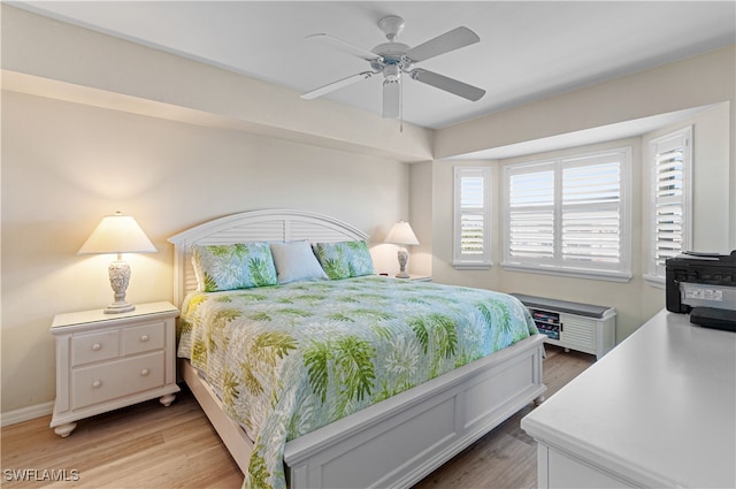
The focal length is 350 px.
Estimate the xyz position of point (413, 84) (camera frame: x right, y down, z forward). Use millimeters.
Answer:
(415, -1461, 3238)

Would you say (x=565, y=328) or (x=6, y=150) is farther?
(x=565, y=328)

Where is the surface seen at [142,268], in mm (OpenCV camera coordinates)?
(-1878, 201, 2945)

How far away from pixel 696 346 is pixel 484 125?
340 cm

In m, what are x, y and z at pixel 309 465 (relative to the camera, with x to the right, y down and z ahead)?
(-0.23, 0.88, 1.42)

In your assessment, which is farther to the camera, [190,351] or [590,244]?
[590,244]

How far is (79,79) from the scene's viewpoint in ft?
7.77

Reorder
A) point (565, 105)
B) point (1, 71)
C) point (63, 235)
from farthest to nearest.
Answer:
1. point (565, 105)
2. point (63, 235)
3. point (1, 71)

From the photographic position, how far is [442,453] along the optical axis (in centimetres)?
192

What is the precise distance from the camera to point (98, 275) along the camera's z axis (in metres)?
2.75

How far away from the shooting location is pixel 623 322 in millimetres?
3684

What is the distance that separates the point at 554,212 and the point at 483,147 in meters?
1.16

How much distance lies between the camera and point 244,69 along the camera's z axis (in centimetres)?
297

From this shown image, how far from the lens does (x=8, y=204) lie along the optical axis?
94.9 inches

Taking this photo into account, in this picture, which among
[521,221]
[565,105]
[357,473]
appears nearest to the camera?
[357,473]

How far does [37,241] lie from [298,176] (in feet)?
7.27

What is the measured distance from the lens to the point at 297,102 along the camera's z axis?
134 inches

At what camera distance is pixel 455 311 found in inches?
86.8

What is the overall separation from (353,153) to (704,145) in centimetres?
325

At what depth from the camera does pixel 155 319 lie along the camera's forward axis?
8.49 ft

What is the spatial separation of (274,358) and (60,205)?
225cm

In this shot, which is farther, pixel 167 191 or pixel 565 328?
pixel 565 328

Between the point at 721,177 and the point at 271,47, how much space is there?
350 cm
